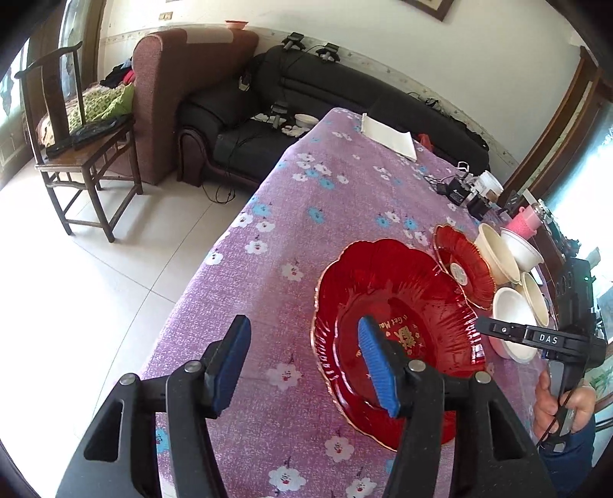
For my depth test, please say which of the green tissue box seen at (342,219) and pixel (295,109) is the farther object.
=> I can't spot any green tissue box.
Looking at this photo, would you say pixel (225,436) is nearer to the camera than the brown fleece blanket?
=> I can't spot any brown fleece blanket.
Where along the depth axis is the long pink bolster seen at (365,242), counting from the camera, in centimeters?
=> I can't answer that: there isn't a long pink bolster in the photo.
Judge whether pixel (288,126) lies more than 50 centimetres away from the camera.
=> Yep
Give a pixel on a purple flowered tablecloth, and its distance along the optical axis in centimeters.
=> (307,199), 29.0 centimetres
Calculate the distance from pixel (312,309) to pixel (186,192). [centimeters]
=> 133.5 centimetres
